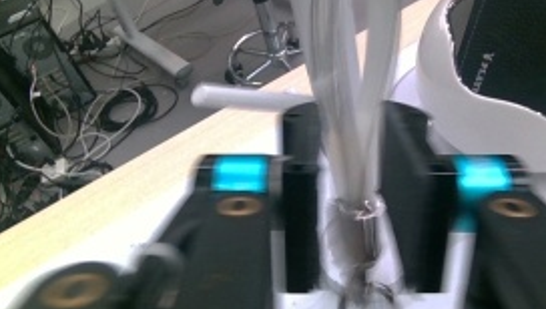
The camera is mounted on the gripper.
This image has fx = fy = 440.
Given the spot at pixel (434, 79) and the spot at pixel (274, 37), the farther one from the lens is the spot at pixel (274, 37).
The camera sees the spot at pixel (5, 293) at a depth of 31.9 centimetres.
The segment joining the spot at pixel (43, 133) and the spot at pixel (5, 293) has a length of 120.8 centimetres.
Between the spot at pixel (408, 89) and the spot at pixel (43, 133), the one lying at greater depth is the spot at pixel (43, 133).
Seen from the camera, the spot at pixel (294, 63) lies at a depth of 133.4 centimetres.
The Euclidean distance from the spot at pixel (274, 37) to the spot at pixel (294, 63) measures 11.7 centimetres.
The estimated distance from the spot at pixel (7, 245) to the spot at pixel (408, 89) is 33.3 centimetres.
